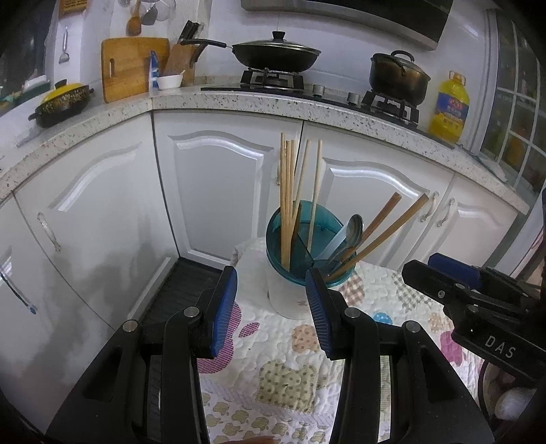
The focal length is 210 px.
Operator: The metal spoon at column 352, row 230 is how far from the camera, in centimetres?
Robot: 25 centimetres
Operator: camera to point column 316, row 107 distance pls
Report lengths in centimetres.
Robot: 40 centimetres
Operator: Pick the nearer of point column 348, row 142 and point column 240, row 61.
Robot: Point column 348, row 142
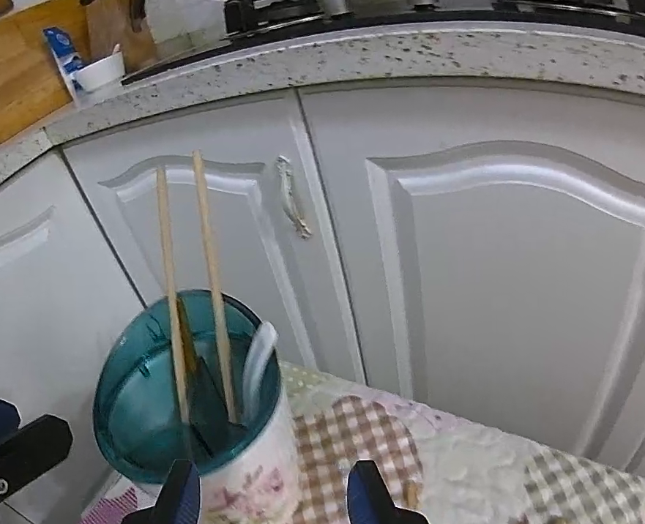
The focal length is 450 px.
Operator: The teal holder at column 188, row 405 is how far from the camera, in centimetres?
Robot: 28 centimetres
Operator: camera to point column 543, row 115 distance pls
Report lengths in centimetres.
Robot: 35 centimetres
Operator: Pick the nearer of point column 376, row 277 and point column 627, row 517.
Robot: Point column 627, row 517
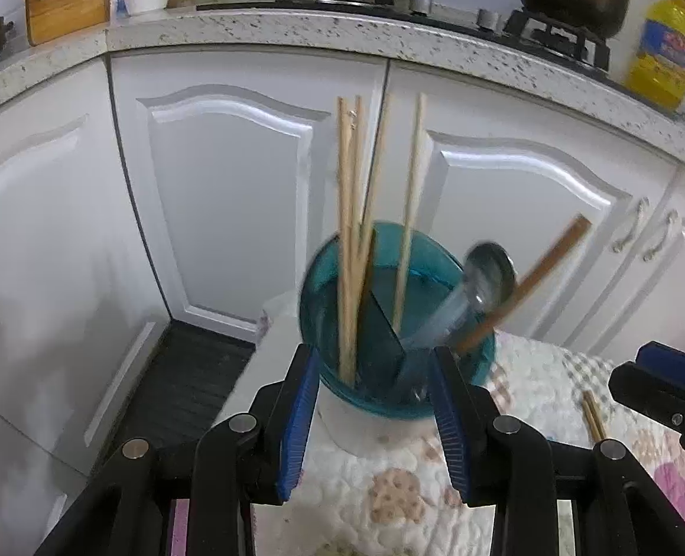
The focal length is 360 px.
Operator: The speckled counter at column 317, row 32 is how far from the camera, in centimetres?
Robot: 34 centimetres
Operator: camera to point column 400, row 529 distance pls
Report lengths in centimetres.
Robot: 22 centimetres
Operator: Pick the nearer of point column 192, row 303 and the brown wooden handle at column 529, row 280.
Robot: The brown wooden handle at column 529, row 280
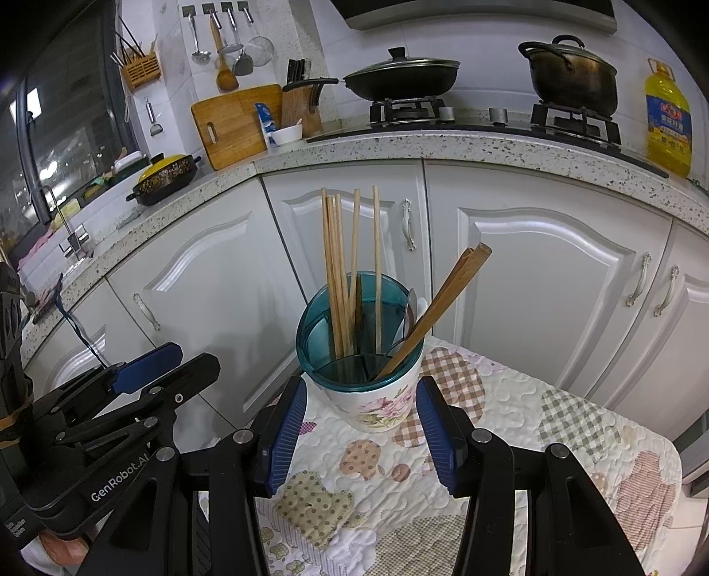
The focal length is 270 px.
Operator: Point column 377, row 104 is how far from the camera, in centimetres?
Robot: 58 centimetres
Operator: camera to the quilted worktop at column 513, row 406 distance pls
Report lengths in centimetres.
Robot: 27 centimetres
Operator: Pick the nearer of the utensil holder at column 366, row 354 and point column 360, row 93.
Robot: The utensil holder at column 366, row 354
